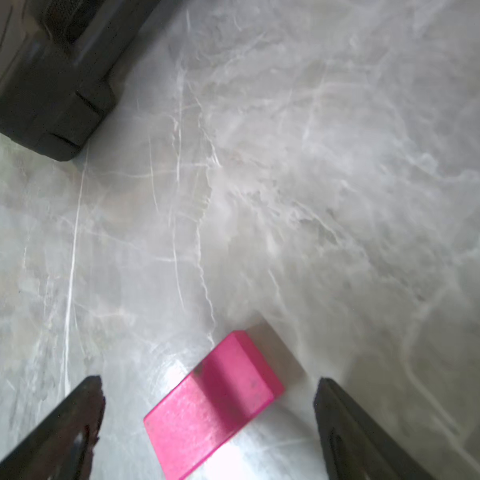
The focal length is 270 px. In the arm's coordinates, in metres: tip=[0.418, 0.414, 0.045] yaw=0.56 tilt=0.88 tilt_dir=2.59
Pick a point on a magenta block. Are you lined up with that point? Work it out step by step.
Magenta block: pixel (214, 410)
Spot straight below the gripper: (230, 385)
Offset right in the picture: about -0.008 m
Offset up in the picture: about -0.009 m
Picture right, in the arm's axes = (cos(yaw), sin(yaw)) = (cos(0.56), sin(0.56)) = (0.847, 0.531)
Picture up, in the arm's axes = (-sin(yaw), cos(yaw)) = (-0.531, 0.847)
Move = offset right * picture right + offset up * picture up = -0.008 * (0.847, 0.531) + (-0.009) * (-0.531, 0.847) = (-0.002, -0.012) m
New position = tip + move = (0.418, 0.414) + (-0.002, -0.012) = (0.416, 0.402) m
Length of the move = sqrt((-0.002)^2 + (-0.012)^2) = 0.012 m
Lined up (within 0.02 m)? 0.012 < 0.02, so yes
